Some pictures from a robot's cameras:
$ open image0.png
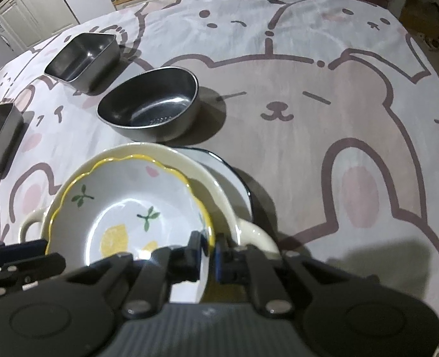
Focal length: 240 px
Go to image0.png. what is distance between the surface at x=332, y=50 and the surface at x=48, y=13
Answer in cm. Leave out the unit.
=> 259.1
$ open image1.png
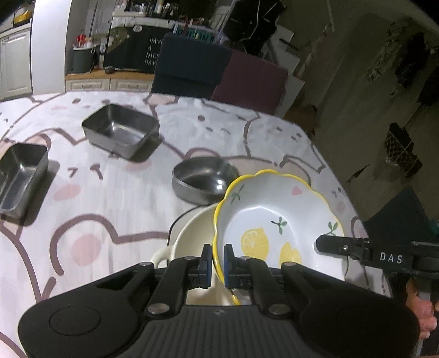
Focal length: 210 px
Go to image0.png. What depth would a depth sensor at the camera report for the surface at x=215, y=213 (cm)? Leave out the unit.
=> 14.9
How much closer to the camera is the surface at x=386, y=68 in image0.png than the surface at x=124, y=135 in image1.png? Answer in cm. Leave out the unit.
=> 11.6
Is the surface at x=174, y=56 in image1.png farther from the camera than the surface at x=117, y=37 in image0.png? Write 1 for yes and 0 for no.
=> 1
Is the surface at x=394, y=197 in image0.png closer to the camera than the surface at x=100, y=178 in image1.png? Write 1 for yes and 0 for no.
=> 1
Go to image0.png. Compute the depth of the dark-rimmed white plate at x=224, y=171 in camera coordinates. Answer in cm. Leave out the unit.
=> 18.2
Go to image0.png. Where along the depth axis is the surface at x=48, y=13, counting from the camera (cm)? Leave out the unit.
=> 142.1
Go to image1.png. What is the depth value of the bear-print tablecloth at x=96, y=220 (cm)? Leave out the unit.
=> 25.8
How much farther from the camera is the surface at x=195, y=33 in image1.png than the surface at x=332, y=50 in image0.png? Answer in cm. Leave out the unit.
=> 112.6
